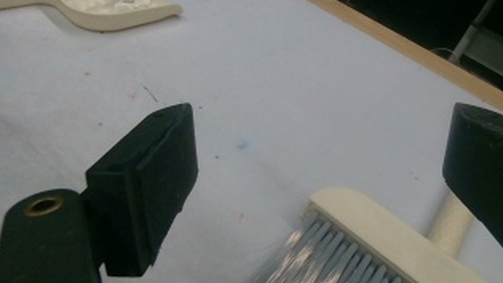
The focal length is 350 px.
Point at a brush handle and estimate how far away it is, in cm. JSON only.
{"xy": [447, 234], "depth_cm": 24.2}
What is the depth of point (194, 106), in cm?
27.6
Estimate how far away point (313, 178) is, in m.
0.25
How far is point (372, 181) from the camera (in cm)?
26.3
